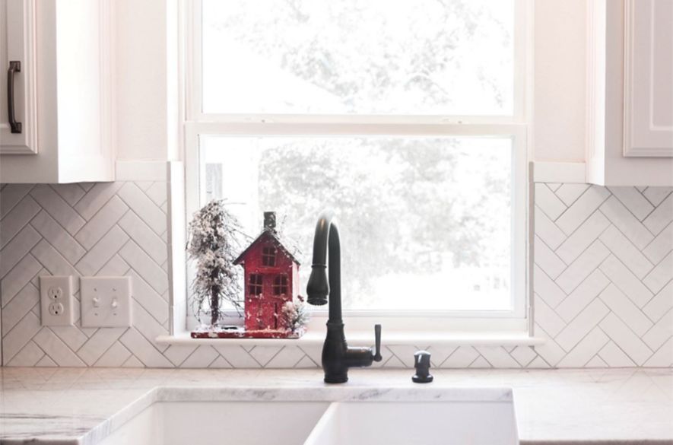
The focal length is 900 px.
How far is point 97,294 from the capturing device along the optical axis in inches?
94.1

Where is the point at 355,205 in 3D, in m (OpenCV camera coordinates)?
(0.05, -0.05, 2.47)

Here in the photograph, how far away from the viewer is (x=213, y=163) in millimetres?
2506

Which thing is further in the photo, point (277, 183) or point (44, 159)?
point (277, 183)

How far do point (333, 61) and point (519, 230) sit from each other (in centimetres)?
68

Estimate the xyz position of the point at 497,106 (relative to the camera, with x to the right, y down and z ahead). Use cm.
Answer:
(44, -32, 246)

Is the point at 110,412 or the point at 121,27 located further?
the point at 121,27

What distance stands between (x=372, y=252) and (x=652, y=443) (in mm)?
956

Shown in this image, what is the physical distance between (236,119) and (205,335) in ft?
1.95

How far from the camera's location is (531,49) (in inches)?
94.3

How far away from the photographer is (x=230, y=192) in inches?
98.3

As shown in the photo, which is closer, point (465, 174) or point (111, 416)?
point (111, 416)

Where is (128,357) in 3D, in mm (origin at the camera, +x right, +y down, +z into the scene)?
(-551, 357, 2398)

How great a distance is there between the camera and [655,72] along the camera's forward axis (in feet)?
6.73

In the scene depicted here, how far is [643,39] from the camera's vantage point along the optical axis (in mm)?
2053

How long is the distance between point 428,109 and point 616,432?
3.42 feet

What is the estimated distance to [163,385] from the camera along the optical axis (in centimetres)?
219

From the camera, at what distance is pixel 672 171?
208 centimetres

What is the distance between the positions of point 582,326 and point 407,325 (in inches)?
18.1

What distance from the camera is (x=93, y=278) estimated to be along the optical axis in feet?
7.84

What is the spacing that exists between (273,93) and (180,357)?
0.75 meters
